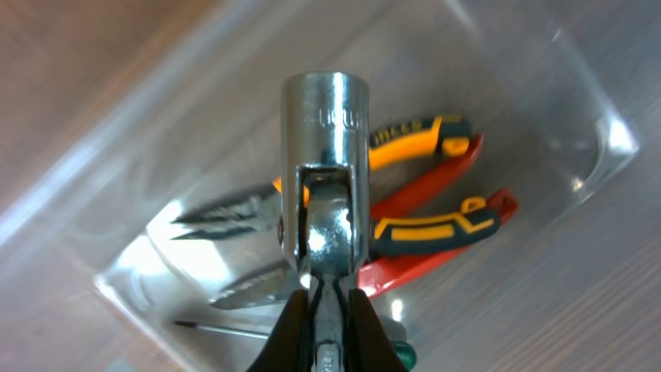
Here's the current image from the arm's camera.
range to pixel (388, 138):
168 millimeters.
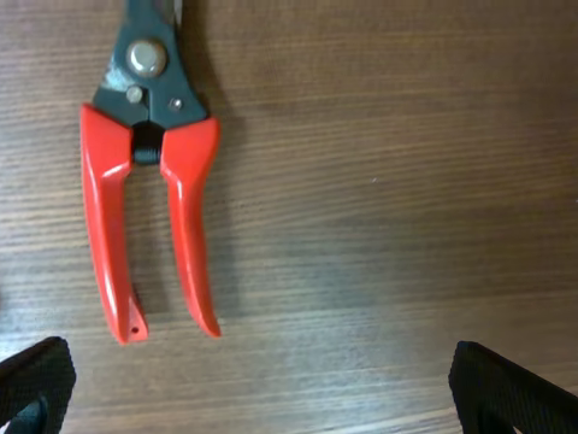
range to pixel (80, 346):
174 millimeters.
